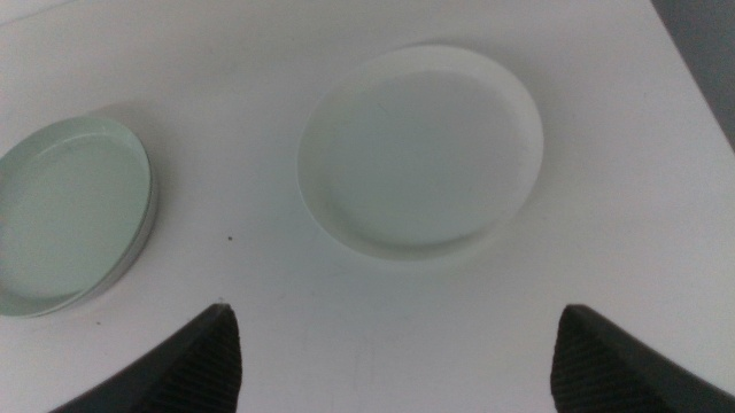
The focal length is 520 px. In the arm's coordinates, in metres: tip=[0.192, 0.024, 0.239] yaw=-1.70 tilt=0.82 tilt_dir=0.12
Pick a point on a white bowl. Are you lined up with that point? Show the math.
White bowl: pixel (419, 149)
Spot straight below the gripper: (471, 412)
Offset right in the image ≈ -0.026 m
Offset up in the image ≈ 0.189 m
Image right, in the arm's axes = (cos(yaw), sin(yaw)) = (cos(-1.70), sin(-1.70)) = (-0.129, -0.992)
Image up, in the arm's axes = (-sin(yaw), cos(yaw)) = (0.992, -0.129)
Move = offset right * image right + offset up * image up = -0.026 * (-0.129, -0.992) + 0.189 * (0.992, -0.129) = (0.191, 0.001) m
Goal = tip + move = (0.192, 0.024) + (0.191, 0.001) = (0.383, 0.025) m
Length of the move = sqrt(0.191^2 + 0.001^2) = 0.191 m
Lined up (within 0.02 m)? 0.191 >= 0.02, so no
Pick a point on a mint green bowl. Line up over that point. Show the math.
Mint green bowl: pixel (69, 218)
Spot straight below the gripper: (471, 412)
Offset right in the image ≈ -0.336 m
Offset up in the image ≈ 0.158 m
Image right, in the arm's axes = (cos(yaw), sin(yaw)) = (cos(-1.70), sin(-1.70)) = (-0.129, -0.992)
Image up, in the arm's axes = (-sin(yaw), cos(yaw)) = (0.992, -0.129)
Move = offset right * image right + offset up * image up = -0.336 * (-0.129, -0.992) + 0.158 * (0.992, -0.129) = (0.200, 0.313) m
Goal = tip + move = (0.192, 0.024) + (0.200, 0.313) = (0.392, 0.337) m
Length of the move = sqrt(0.200^2 + 0.313^2) = 0.371 m
Lined up already (within 0.02 m)? 0.371 >= 0.02, so no
